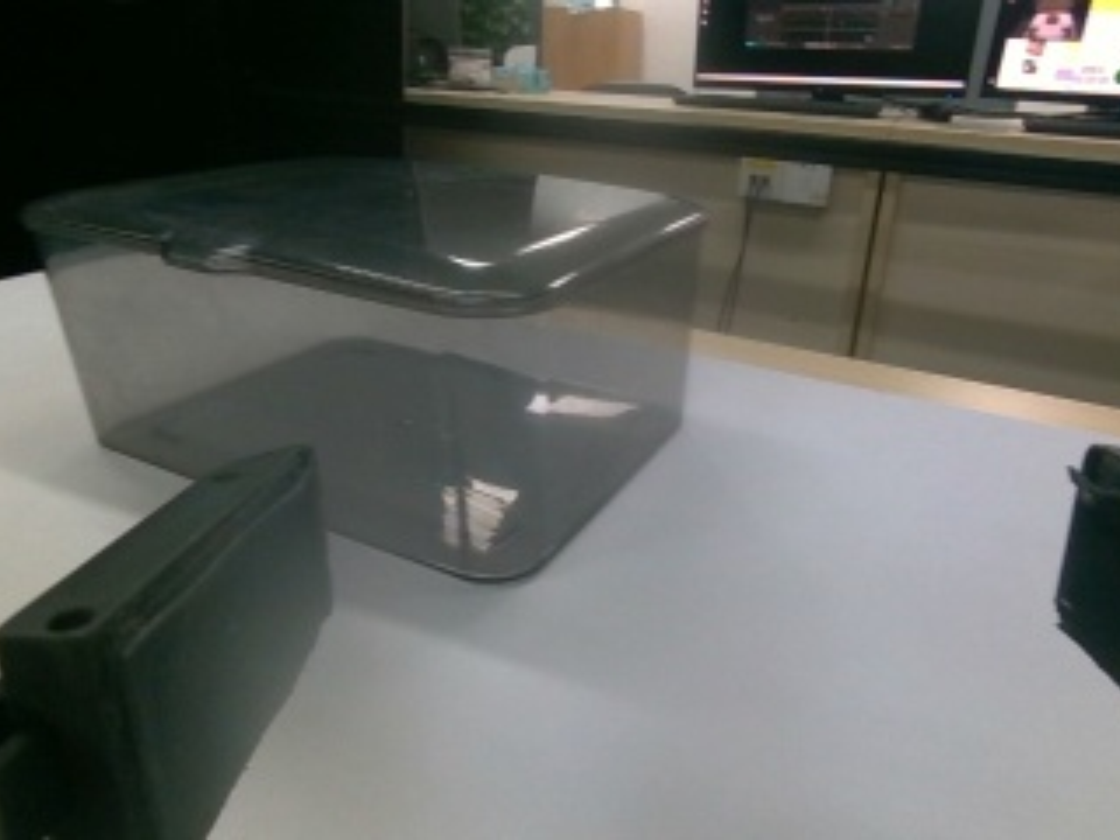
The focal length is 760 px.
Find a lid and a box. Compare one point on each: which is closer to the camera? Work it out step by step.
Lid: at (456, 239), depth ≈ 25.2 cm
Box: at (414, 316), depth ≈ 22.5 cm
Depths: 22.5 < 25.2
Closer: box
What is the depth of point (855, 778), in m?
0.194
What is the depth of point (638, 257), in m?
0.275
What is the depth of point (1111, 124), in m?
1.418
